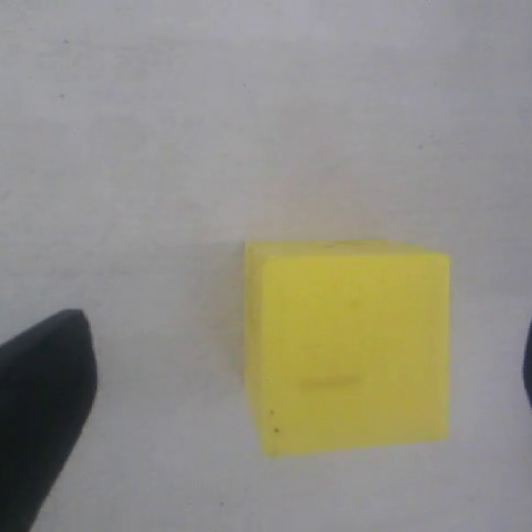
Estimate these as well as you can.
How far must the jaws travel forward to reach the level of the cube (cm)? Digits only.
4.3
Sideways distance, fingertips to the cube (cm)? Digits only. Use signs: + is right.
0.8
